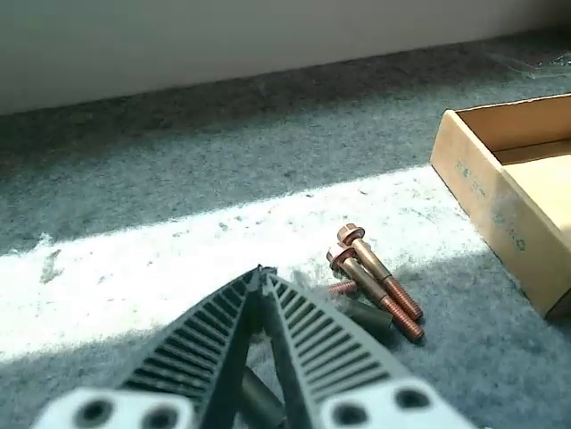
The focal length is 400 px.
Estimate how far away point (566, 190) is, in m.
0.311
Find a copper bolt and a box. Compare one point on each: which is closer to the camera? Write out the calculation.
Copper bolt: pixel (351, 234), depth ≈ 26.8 cm
Box: pixel (522, 140), depth ≈ 34.2 cm
Comparison: 26.8 < 34.2
Closer: copper bolt
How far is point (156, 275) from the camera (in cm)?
26.6
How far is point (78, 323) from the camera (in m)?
0.243
